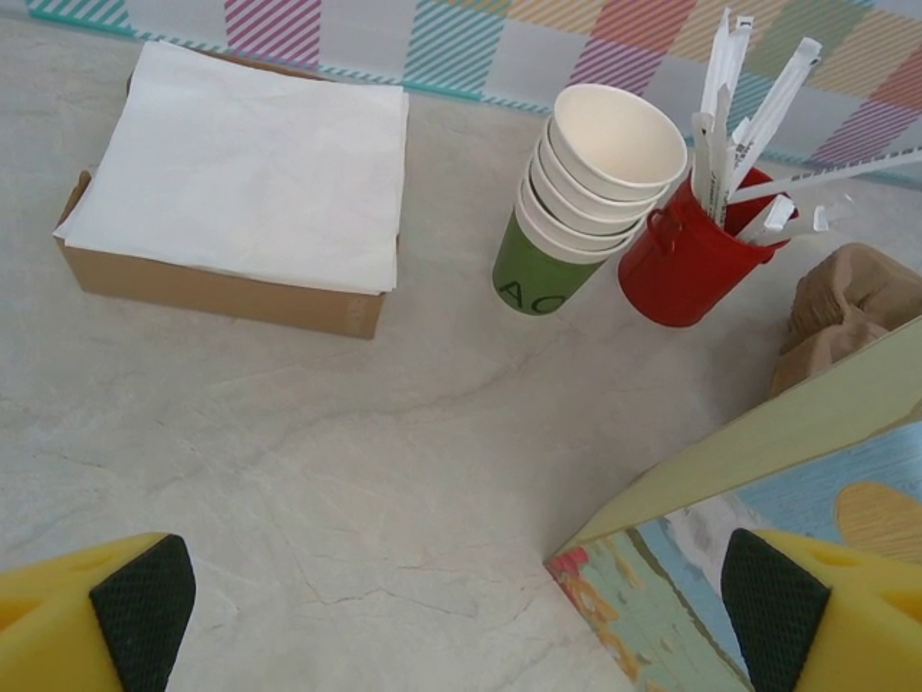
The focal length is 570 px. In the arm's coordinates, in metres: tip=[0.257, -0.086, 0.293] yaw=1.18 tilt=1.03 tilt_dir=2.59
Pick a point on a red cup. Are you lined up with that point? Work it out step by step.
Red cup: pixel (683, 263)
Going straight down, the gripper lands at: (326, 659)
Gap right in the image ≈ 0.240 m
Gap up in the image ≈ 0.273 m
Image right, in the arm's axes = (cos(yaw), sin(yaw)) = (cos(1.18), sin(1.18)) = (0.381, 0.925)
Image up, in the arm's axes = (-sin(yaw), cos(yaw)) = (-0.925, 0.381)
Move = gap right × image right + gap up × image up = 0.240 × (0.381, 0.925) + 0.273 × (-0.925, 0.381) = (-0.161, 0.326) m
New position = tip + move = (0.257, -0.086) + (-0.161, 0.326) = (0.096, 0.240) m
Length of the move = √((-0.161)² + 0.326²) = 0.364 m
Lined up (within 0.02 m)? 0.364 ≥ 0.02, so no
